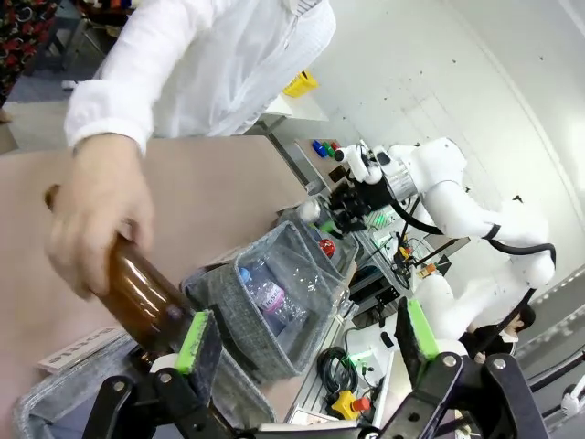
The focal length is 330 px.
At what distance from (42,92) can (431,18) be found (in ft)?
11.15

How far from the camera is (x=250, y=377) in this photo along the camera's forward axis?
1.691 feet

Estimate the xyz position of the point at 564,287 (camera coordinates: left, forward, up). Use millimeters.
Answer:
(-3044, 2768, -709)

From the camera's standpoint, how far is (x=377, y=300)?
6.821 feet

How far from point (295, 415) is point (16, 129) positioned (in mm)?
1741

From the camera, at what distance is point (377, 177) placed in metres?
0.66

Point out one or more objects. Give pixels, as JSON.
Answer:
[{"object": "brown bottle", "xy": [147, 296]}]

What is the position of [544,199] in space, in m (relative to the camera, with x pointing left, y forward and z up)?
(-2.602, 2.725, 0.253)

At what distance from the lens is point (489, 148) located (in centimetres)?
285.2

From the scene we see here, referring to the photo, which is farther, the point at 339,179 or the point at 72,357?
the point at 339,179

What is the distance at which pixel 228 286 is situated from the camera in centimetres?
47.1

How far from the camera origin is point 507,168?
2821mm

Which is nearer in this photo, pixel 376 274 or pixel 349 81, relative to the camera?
pixel 376 274

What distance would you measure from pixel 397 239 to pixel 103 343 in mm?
1956

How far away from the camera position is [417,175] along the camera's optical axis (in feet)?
2.15

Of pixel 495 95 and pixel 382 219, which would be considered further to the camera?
pixel 495 95

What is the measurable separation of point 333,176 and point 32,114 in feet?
6.02

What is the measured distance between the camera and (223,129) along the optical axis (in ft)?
2.99
